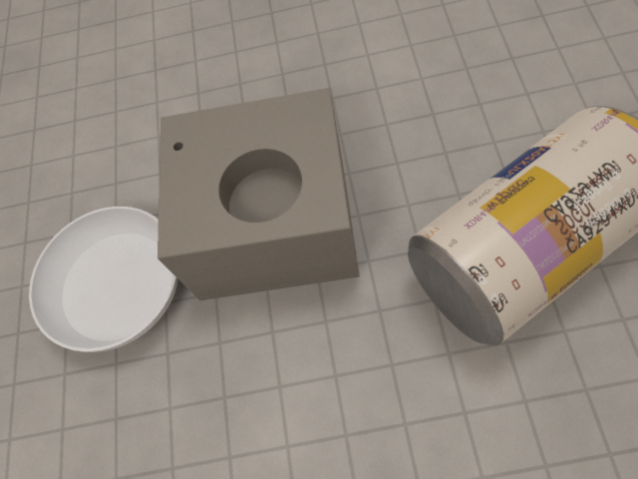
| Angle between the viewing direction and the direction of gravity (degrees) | 26 |
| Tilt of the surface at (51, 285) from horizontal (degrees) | 56 |
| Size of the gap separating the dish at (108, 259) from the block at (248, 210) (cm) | 0.6 |
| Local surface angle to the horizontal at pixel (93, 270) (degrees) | 0 |
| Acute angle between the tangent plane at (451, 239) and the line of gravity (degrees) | 68 |
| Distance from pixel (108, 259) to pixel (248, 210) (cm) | 10.7 |
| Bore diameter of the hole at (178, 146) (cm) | 0.5 |
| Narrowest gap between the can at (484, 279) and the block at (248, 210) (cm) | 2.7 |
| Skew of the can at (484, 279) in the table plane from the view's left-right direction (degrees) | 36 |
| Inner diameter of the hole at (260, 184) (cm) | 4.3 |
